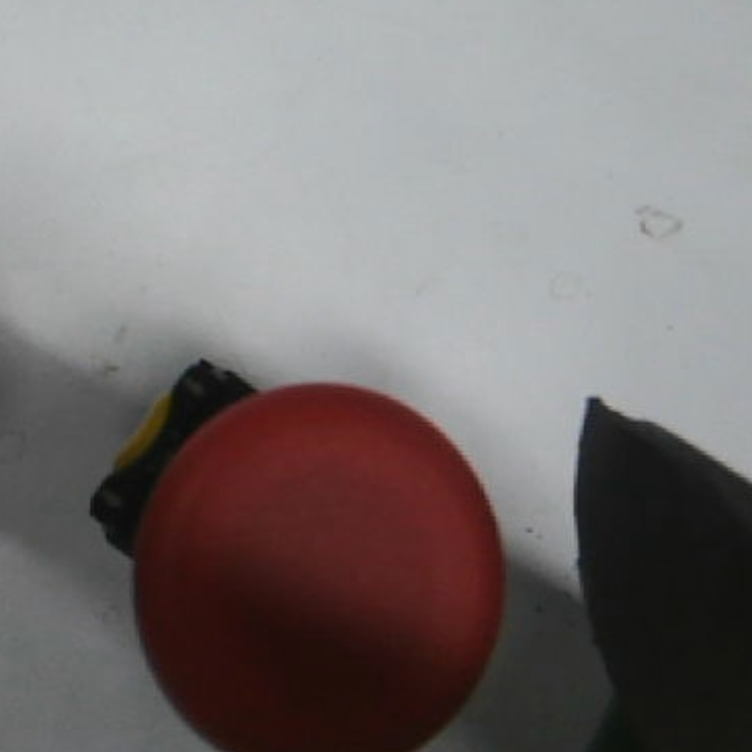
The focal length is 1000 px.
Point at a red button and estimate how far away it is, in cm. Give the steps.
Location: (320, 570)
Opposite edges: (136, 581), (503, 581)
Size in the image = 503 - 136 = 367 px
True size ≈ 3.8 cm
Depth = focal length * true size / size in the image = 1000 * 3.8 / 367 = 10.4 cm
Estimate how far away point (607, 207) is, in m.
0.20
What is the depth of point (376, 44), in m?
0.19
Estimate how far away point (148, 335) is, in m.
0.18
